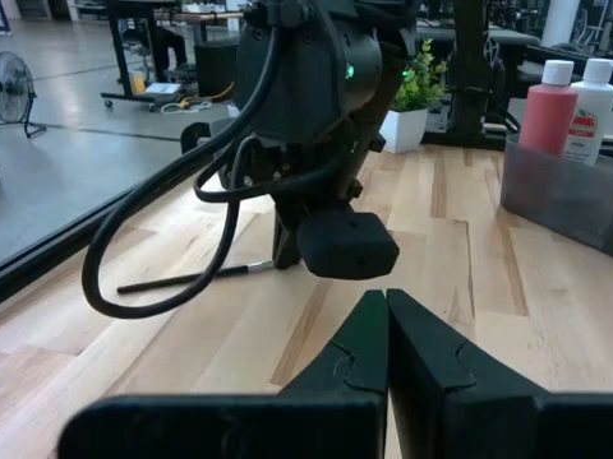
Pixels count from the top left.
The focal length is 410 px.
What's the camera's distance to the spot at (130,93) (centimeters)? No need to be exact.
About 401 cm
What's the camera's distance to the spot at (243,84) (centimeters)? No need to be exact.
About 22 cm
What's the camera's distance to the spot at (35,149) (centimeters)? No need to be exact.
About 328 cm
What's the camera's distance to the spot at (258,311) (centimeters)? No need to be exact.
About 33 cm
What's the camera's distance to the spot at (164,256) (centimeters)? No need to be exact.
About 40 cm
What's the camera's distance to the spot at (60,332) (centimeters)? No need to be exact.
About 32 cm
